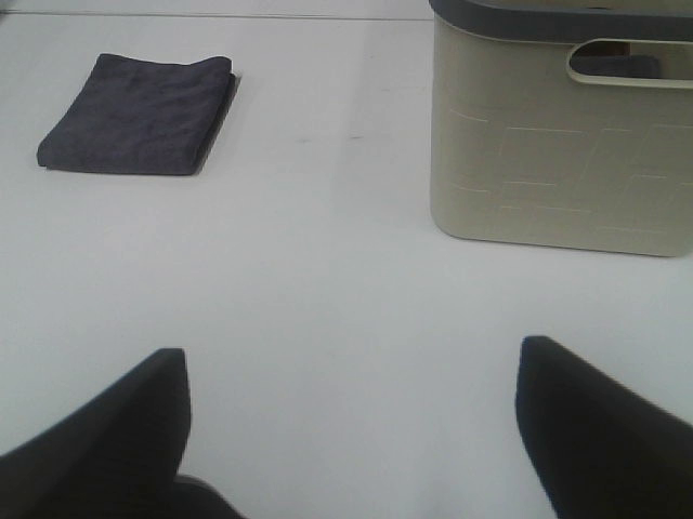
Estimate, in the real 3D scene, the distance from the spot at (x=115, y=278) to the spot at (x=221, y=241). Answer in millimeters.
Around 89 millimetres
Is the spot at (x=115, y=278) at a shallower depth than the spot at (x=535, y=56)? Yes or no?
No
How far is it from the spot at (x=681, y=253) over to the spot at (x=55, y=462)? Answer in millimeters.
Around 464 millimetres
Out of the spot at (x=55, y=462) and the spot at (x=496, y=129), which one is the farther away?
The spot at (x=496, y=129)
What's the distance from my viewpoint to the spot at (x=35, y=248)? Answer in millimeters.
Around 470 millimetres
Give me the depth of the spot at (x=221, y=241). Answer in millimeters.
Around 467 millimetres
